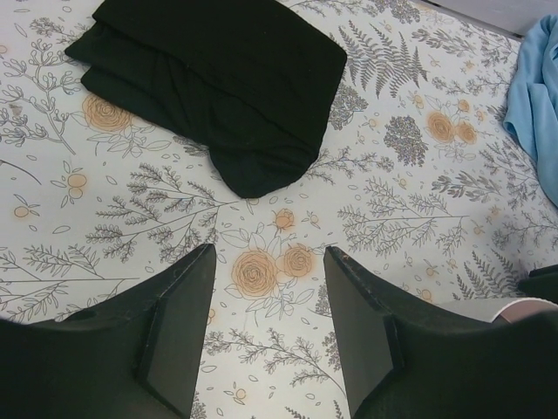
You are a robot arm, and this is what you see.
What is the distance between the camera and the spot at pixel x=200, y=56? -> 0.298m
Tell me which of the spot at pixel x=524, y=154 and the spot at pixel x=254, y=193 sits nearer to the lens. -> the spot at pixel x=254, y=193
Depth of the spot at pixel x=216, y=363 from the viewer? -> 0.261m
camera to the spot at pixel x=77, y=30 distance pls -> 0.288m
From where this photo was taken, how far away is the spot at pixel x=296, y=259? -> 0.303m
What's the length of the vector from the spot at pixel x=77, y=30 to the spot at pixel x=524, y=154? -> 0.528m
The spot at pixel x=254, y=193 from the spot at pixel x=296, y=259, distance? -> 0.069m
